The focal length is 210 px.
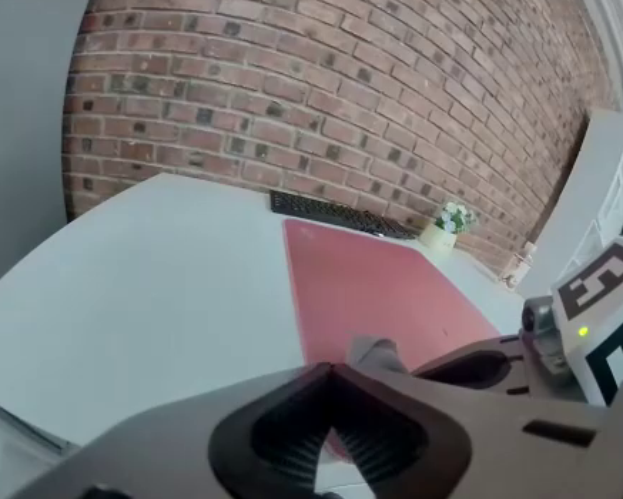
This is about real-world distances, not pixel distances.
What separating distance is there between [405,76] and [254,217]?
59.1 cm

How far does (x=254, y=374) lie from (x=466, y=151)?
0.919 meters

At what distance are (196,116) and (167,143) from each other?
105mm

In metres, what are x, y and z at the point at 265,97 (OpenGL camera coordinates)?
(-0.122, 0.391, -0.491)

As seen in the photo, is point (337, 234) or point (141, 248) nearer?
point (141, 248)

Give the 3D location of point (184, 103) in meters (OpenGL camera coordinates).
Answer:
(-0.328, 0.374, -0.456)

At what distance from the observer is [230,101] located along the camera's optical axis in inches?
18.90

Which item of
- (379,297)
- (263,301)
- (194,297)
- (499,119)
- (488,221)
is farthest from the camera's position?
(488,221)

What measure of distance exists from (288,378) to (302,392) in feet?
0.036

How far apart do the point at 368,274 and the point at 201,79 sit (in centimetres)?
61.0

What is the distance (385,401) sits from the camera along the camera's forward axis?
0.059 meters

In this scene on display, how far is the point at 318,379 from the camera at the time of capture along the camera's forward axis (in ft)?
0.277

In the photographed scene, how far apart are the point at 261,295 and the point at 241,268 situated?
0.055 meters

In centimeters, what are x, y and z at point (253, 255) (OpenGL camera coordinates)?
(-8.5, -0.9, -30.9)

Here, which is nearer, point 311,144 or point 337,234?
point 337,234

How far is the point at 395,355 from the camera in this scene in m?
0.150

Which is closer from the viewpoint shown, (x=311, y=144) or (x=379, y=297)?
(x=379, y=297)

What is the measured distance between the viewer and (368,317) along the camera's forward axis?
26.1cm

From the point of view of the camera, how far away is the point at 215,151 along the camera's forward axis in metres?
0.535

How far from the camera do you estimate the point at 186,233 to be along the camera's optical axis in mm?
306

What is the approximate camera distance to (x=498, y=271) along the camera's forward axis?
3.487ft

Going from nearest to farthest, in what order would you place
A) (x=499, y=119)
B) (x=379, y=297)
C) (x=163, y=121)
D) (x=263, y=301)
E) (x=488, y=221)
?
(x=263, y=301) < (x=379, y=297) < (x=163, y=121) < (x=499, y=119) < (x=488, y=221)

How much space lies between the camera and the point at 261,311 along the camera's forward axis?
22.0cm
